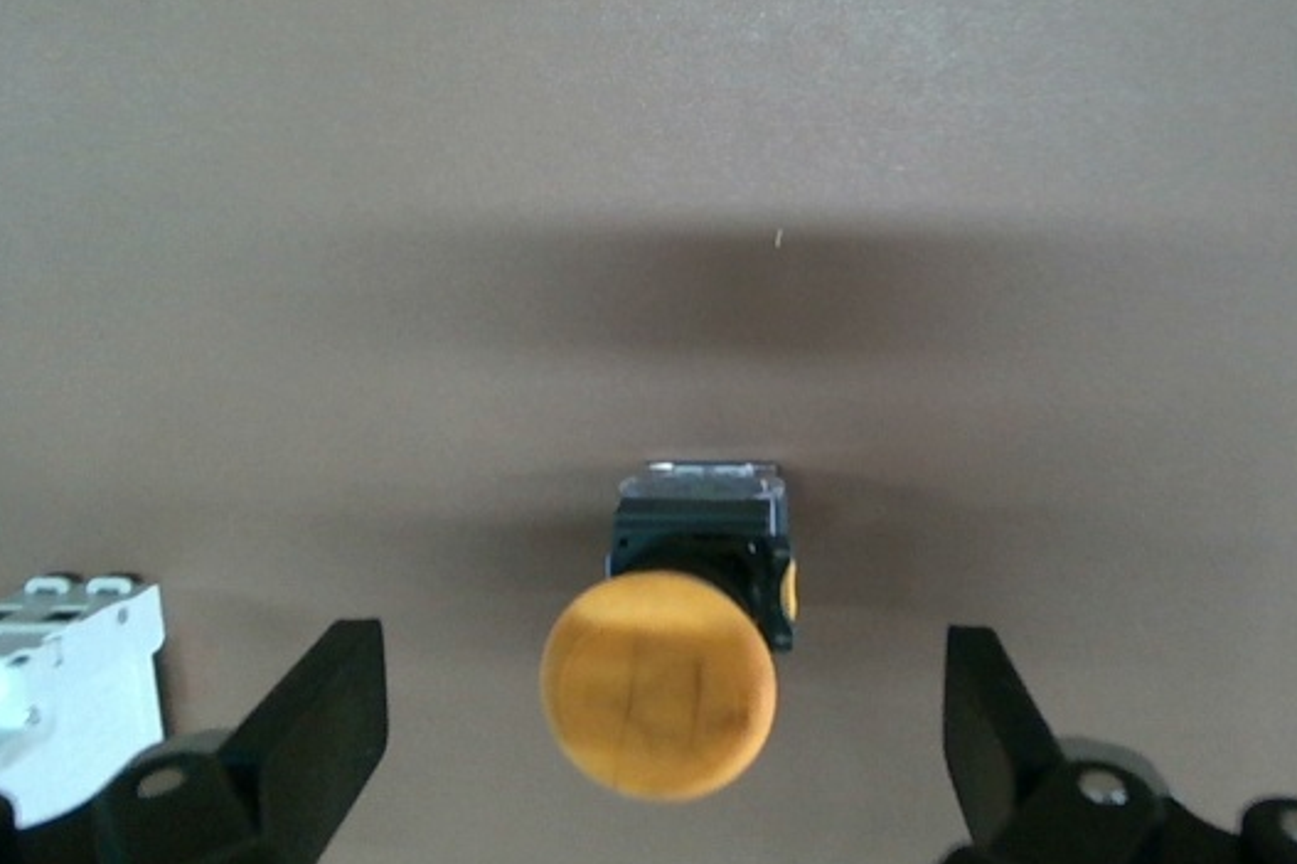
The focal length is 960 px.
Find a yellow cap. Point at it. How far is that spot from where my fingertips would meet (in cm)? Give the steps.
Where the fingertips would meet: at (674, 650), depth ≈ 16.4 cm
Yellow cap: at (658, 670), depth ≈ 15.0 cm
Forward = object depth - fingertip depth = 15.0 - 16.4 = -1.4 cm
Right of the fingertips ≈ -0.2 cm
Down from the fingertips ≈ -0.2 cm
Total distance = √(forward² + right² + down²) = √((-1.4)² + (-0.2)² + (-0.2)²) = 1.4 cm
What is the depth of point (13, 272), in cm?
23.5
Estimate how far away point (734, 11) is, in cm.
21.2
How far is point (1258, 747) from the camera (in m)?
0.226
